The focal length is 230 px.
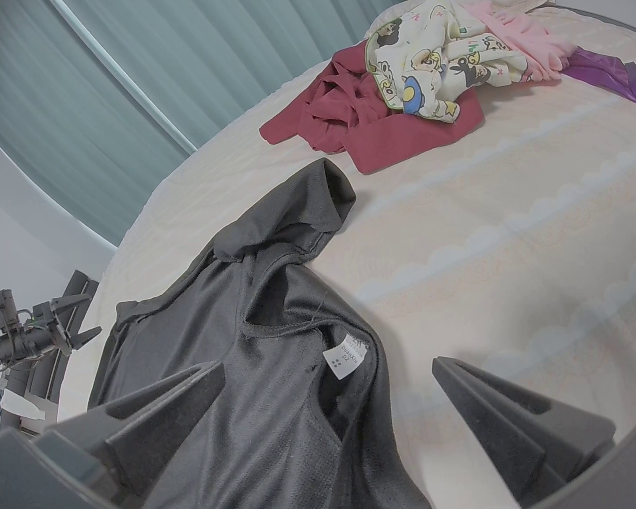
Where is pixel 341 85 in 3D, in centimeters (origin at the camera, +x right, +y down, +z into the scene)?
(2.8, -20.6, 23.8)

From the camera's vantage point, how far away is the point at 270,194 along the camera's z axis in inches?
7.66

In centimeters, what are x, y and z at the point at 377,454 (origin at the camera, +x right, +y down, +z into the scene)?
(3.1, 10.5, 9.4)

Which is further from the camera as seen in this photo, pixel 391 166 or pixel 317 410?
pixel 391 166

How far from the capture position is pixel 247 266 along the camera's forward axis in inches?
8.94

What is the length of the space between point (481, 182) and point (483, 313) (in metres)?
0.110

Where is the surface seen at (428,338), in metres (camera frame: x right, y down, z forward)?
(0.065, 0.050, 0.122)

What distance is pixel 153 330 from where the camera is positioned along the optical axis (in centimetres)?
29.0

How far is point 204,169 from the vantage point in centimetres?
68.8

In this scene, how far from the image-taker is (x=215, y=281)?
252 mm

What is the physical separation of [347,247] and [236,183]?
329 mm

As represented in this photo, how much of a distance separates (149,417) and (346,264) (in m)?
0.159

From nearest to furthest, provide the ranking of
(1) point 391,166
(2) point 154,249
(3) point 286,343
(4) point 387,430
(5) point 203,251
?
(4) point 387,430 < (3) point 286,343 < (1) point 391,166 < (5) point 203,251 < (2) point 154,249

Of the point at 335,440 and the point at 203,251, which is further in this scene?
the point at 203,251

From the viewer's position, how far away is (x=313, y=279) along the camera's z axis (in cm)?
16.8

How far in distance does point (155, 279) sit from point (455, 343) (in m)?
0.492

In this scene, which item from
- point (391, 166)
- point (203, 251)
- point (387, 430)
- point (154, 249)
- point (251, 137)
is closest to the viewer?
point (387, 430)

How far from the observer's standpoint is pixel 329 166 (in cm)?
17.1

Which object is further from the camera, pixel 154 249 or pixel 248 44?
pixel 248 44

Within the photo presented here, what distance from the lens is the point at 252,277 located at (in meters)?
0.220

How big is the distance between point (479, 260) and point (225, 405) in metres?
0.219

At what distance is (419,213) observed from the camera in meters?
0.173

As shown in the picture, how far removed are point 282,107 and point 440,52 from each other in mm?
587
